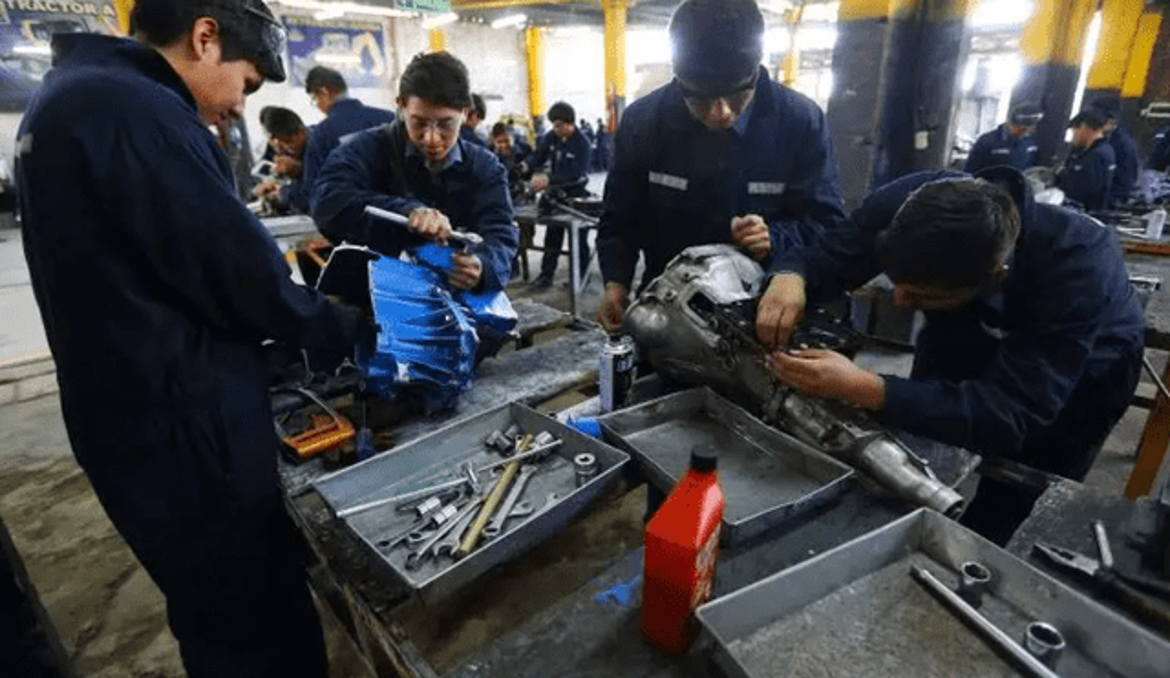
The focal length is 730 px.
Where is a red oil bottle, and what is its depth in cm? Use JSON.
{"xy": [682, 556], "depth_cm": 77.3}
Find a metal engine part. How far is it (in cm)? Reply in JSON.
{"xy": [737, 370], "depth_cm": 126.8}
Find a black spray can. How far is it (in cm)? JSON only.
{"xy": [616, 371], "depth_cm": 129.9}
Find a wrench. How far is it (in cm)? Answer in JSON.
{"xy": [439, 534], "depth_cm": 98.4}
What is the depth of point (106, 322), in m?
0.982
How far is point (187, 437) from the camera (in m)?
1.048
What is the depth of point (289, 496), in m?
1.132
